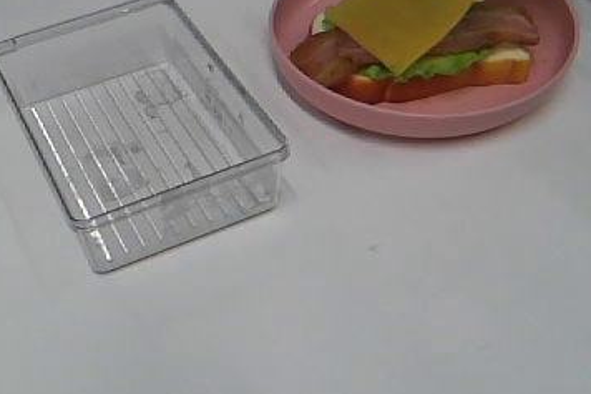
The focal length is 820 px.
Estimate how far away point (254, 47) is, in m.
0.612
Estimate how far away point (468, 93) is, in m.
0.553
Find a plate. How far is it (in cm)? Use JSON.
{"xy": [475, 108], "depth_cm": 54.4}
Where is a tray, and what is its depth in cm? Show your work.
Position in the image: (158, 150)
Endpoints: (44, 168), (234, 77)
Size in pixels = √((234 - 44)² + (168 - 77)²) = 211 px
Physical size ≈ 13.5 cm
Distance = focal length · physical size / size in pixels = 820 · 13.5 / 211 = 52.5 cm
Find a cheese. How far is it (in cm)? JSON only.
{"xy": [402, 12], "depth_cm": 53.0}
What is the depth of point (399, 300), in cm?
45.0
